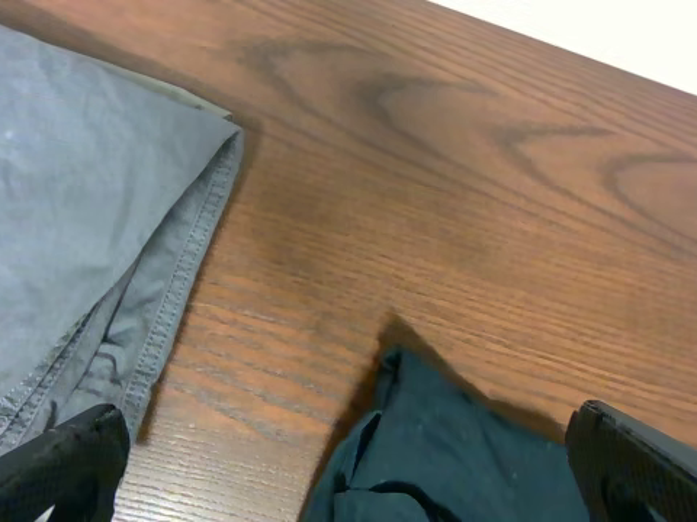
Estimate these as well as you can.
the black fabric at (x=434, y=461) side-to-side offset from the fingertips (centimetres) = 5.5 right
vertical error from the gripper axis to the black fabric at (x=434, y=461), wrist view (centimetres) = 17.4 down
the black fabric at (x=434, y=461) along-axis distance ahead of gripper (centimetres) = 14.2
